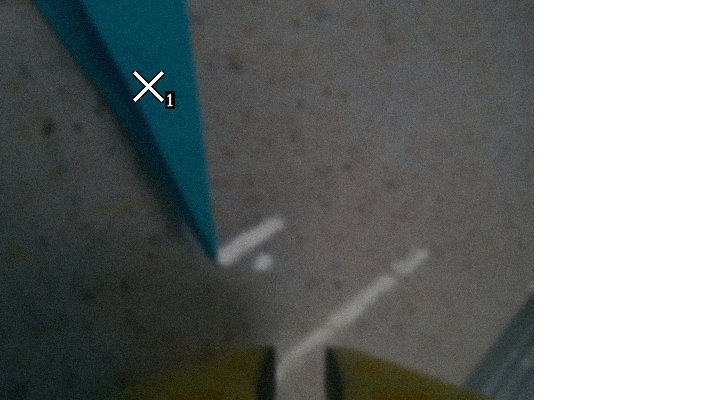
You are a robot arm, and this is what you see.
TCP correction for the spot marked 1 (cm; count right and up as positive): [-2.7, 6.5]
